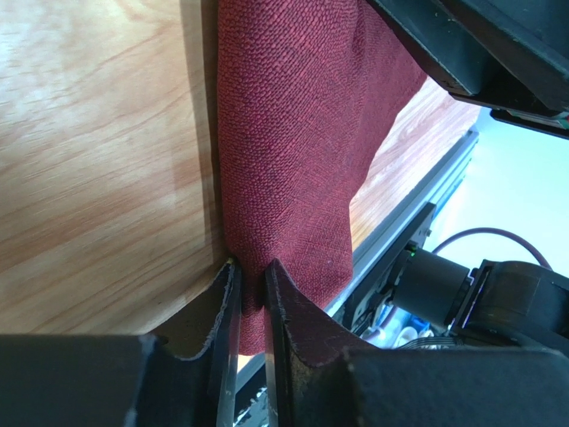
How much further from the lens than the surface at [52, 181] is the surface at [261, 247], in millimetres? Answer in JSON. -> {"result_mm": 59}
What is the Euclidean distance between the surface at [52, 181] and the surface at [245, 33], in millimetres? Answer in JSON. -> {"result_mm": 58}
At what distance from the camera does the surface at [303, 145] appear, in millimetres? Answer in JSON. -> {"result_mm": 134}
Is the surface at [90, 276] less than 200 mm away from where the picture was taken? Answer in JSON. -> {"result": true}
